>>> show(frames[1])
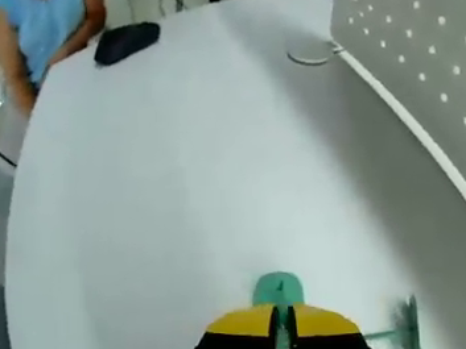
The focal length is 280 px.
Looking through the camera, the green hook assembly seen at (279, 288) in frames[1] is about 133 mm away.
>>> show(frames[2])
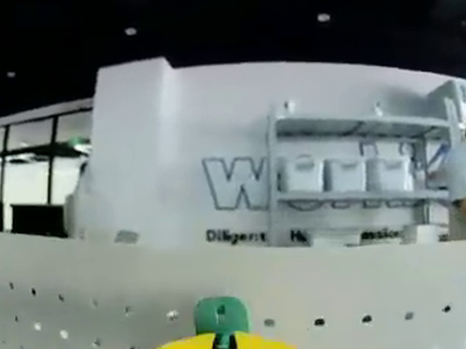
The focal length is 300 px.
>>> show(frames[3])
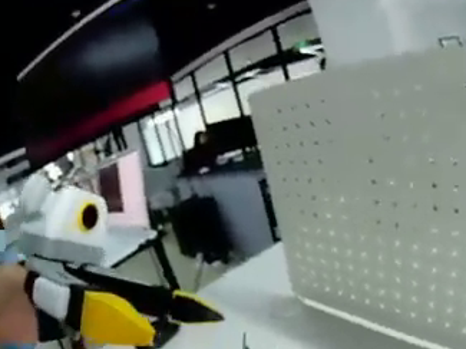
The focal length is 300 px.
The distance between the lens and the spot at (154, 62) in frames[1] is 314 mm.
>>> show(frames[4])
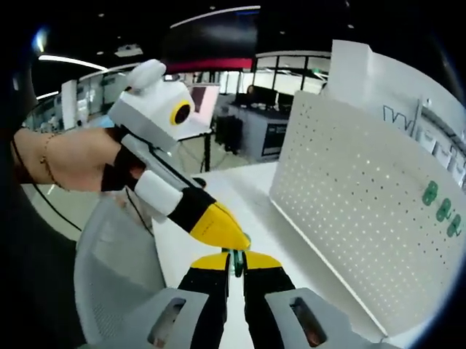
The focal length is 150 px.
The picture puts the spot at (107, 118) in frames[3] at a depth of 732 mm.
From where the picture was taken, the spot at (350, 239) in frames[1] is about 159 mm away.
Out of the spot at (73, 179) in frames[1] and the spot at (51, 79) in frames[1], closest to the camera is the spot at (73, 179) in frames[1].
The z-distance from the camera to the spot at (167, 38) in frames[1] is 349 mm.
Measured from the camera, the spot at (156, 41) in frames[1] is 347 mm away.
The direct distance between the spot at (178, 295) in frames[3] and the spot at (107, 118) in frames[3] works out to 609 mm.
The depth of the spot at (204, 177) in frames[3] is 2809 mm.
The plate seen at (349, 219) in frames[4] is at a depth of 269 mm.
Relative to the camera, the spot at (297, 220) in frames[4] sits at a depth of 424 mm.
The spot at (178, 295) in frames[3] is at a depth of 253 mm.
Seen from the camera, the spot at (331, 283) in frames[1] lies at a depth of 146 mm.
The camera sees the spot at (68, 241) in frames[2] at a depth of 157 mm.
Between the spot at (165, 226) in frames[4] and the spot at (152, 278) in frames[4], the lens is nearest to the spot at (152, 278) in frames[4].
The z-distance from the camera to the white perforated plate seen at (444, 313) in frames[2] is 123 mm.
